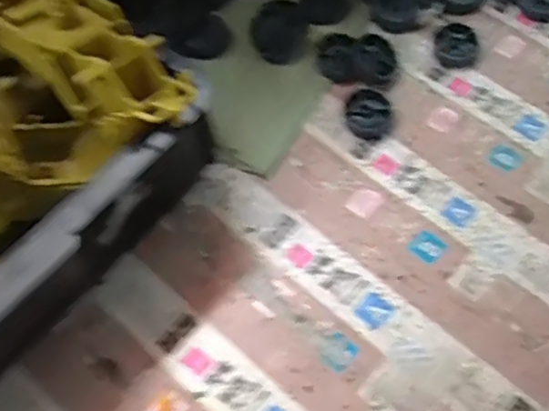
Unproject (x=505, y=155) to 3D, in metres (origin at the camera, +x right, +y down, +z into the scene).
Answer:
(0.171, -0.037, 0.469)

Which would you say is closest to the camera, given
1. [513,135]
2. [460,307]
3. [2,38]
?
[2,38]

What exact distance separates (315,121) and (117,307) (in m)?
0.194

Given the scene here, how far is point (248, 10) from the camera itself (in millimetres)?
534

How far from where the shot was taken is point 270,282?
43.6 centimetres

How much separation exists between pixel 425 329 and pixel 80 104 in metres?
0.251

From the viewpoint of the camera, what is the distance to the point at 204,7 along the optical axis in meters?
0.529

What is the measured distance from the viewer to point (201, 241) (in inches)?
17.92

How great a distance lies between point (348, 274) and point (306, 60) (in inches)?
7.21

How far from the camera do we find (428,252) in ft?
1.440

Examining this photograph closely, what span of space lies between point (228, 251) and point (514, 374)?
202 millimetres

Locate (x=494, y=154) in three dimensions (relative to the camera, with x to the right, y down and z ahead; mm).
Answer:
(163, -38, 470)

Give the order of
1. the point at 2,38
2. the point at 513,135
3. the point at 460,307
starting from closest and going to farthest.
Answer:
the point at 2,38
the point at 460,307
the point at 513,135

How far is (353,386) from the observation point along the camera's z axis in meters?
0.402

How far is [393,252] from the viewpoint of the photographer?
0.443 meters

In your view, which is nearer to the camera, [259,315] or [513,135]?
[259,315]

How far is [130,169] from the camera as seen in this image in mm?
383

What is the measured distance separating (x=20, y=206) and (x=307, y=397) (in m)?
0.205

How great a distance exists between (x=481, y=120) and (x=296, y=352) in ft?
0.730

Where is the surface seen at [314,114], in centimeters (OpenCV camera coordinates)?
(3.1, -7.0, 49.6)

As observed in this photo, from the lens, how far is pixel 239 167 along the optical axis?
0.477 metres

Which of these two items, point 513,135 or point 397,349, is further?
point 513,135

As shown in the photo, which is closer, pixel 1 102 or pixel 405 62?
pixel 1 102
